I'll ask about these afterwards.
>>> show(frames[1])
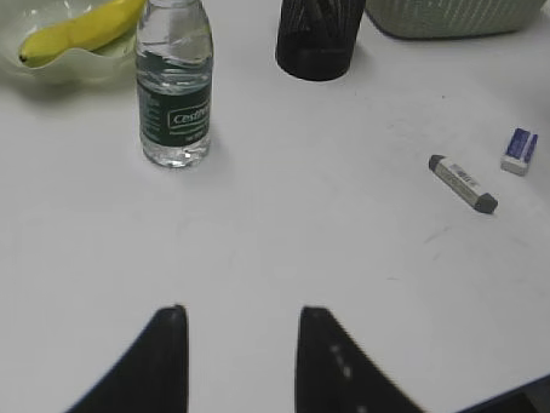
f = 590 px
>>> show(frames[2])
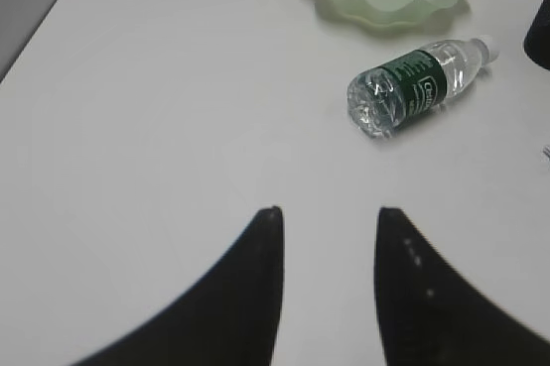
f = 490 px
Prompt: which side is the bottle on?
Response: right

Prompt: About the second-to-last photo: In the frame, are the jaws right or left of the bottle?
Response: right

